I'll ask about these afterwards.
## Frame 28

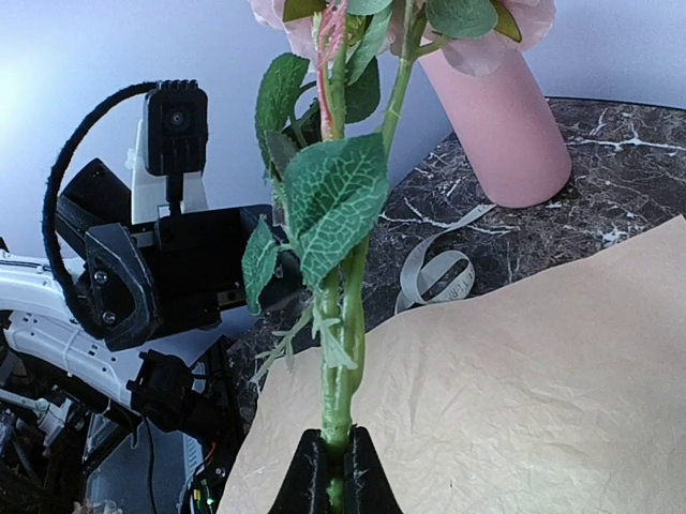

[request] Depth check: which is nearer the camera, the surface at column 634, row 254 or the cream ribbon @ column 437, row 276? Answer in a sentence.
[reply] The surface at column 634, row 254 sits closer.
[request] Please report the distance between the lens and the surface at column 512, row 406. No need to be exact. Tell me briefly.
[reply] Roughly 10 inches from the viewpoint.
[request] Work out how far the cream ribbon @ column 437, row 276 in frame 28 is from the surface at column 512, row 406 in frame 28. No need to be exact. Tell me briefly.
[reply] Roughly 7 inches.
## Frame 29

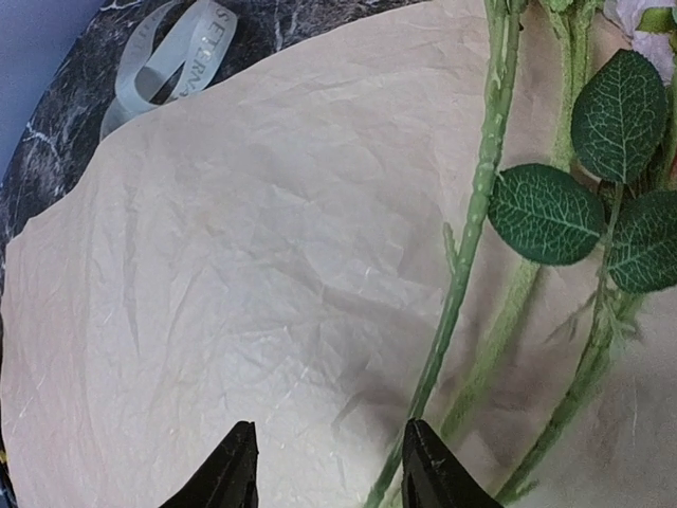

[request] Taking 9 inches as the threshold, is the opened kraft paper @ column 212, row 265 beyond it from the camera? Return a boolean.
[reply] False
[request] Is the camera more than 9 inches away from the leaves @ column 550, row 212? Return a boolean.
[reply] False
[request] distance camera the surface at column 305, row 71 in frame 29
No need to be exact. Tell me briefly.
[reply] Around 6 inches.
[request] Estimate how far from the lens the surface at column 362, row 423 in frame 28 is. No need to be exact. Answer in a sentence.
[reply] Its depth is about 14 inches.
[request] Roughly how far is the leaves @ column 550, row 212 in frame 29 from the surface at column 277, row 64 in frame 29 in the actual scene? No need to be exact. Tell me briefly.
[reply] Approximately 6 inches.
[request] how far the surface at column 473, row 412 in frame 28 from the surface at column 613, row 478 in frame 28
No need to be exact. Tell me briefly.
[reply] Straight line: 5 inches.
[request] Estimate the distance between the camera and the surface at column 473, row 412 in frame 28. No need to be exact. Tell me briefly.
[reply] Depth: 11 inches.
